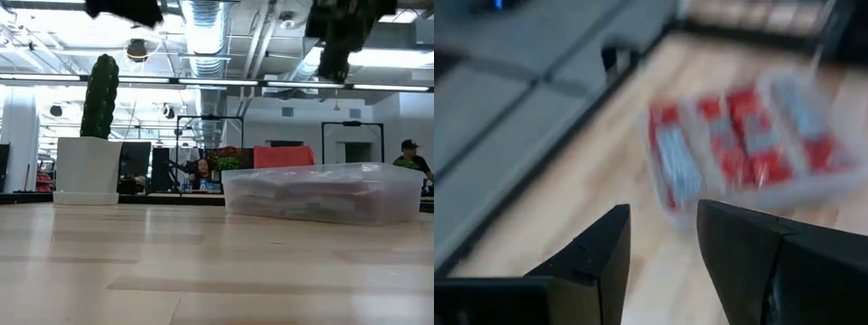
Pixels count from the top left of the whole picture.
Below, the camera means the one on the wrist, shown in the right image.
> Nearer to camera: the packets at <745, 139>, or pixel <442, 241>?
Looks like the packets at <745, 139>.
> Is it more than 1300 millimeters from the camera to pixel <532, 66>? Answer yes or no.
yes
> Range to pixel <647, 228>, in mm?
The depth is 412 millimeters.
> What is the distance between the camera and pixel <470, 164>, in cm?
Its depth is about 164.1 centimeters.
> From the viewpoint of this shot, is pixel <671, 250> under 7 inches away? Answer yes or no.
no
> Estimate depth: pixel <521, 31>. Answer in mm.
That's 2491 millimeters.
